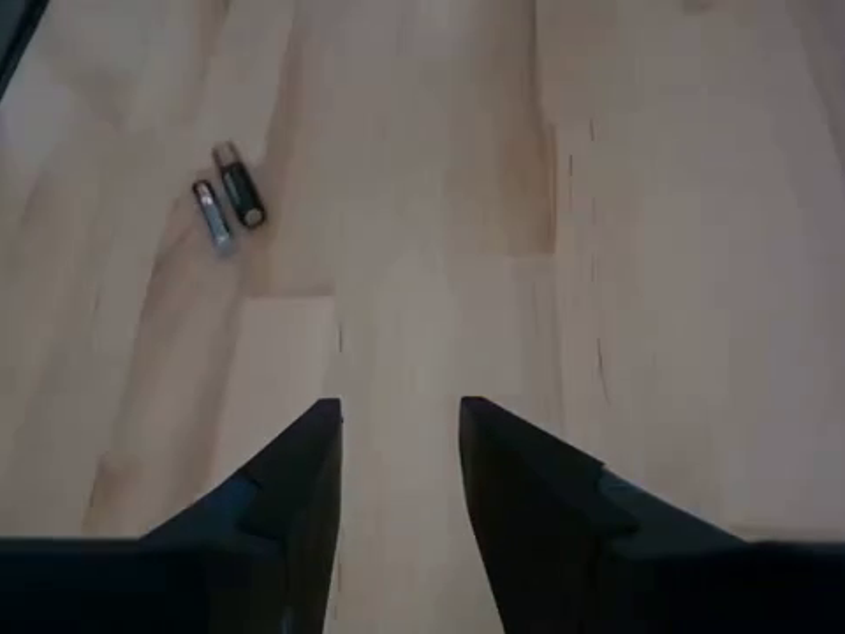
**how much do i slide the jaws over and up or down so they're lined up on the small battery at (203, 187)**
3.1 in left; 0.7 in up

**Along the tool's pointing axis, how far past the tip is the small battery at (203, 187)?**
Roughly 7.6 in

